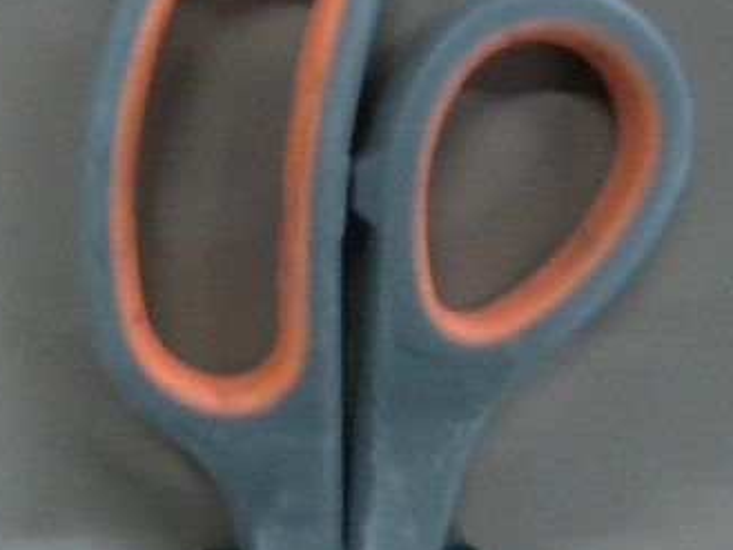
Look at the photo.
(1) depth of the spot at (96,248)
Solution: 13.4 cm from the camera.
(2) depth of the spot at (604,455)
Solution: 15.5 cm from the camera.
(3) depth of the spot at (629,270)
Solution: 14.6 cm from the camera.
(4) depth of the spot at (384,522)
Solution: 14.2 cm from the camera.
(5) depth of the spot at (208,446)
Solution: 13.5 cm from the camera.
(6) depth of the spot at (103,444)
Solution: 14.2 cm from the camera.
